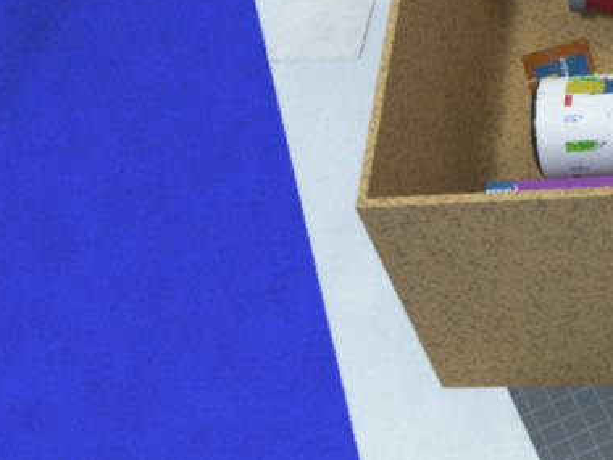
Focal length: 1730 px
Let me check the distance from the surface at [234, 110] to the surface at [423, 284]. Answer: ~119.8 centimetres
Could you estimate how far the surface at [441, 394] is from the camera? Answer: ~120.5 centimetres
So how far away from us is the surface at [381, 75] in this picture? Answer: ~109.3 centimetres
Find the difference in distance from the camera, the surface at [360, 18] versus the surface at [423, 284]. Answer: ~33.2 centimetres
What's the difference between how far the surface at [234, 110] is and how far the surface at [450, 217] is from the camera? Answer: ~123.9 centimetres
